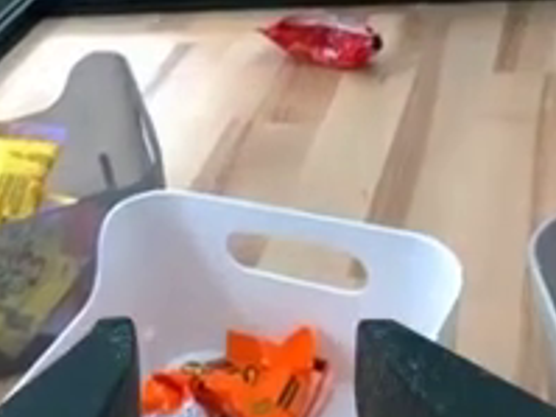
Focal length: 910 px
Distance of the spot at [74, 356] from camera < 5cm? no
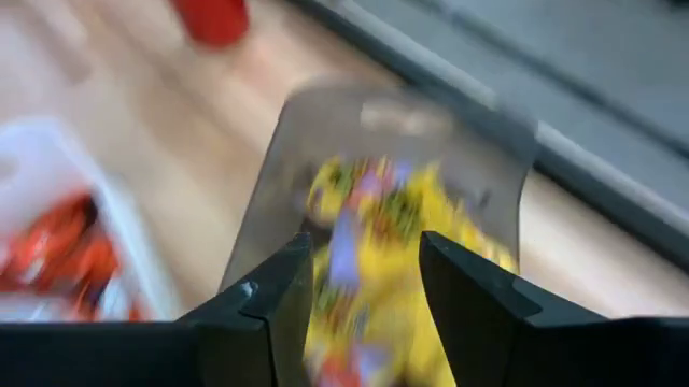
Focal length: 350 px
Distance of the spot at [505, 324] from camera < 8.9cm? yes
